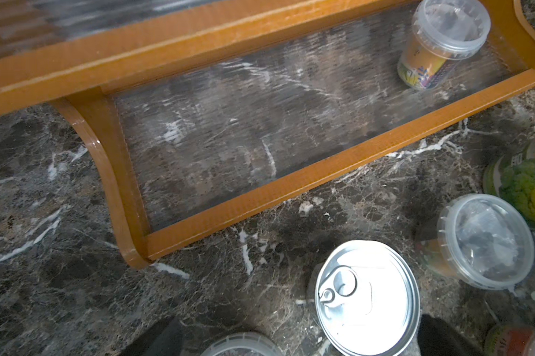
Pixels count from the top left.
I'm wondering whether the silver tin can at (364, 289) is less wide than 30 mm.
no
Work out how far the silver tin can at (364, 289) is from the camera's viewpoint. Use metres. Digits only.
0.176
